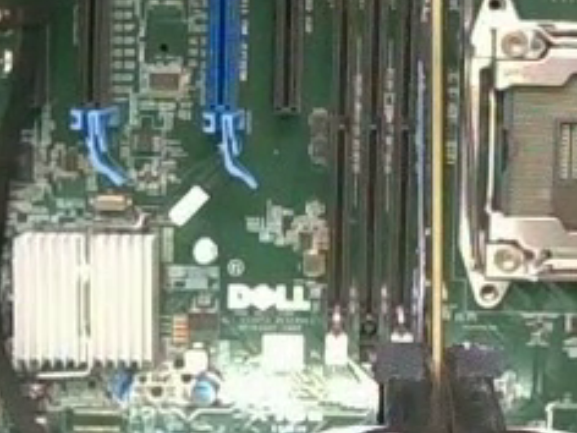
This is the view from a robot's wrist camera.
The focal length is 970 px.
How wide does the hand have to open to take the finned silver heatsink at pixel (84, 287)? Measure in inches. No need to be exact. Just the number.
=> 2
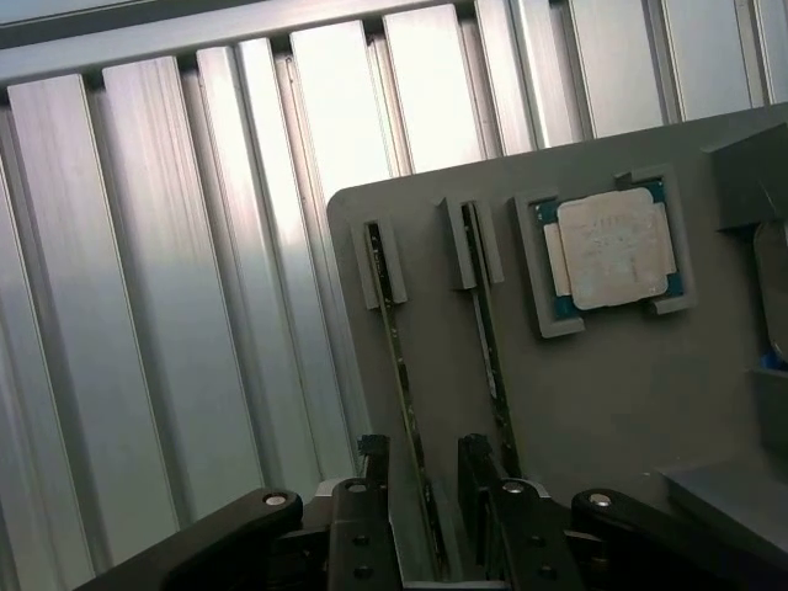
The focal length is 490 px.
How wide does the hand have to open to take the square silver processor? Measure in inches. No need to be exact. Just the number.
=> 2
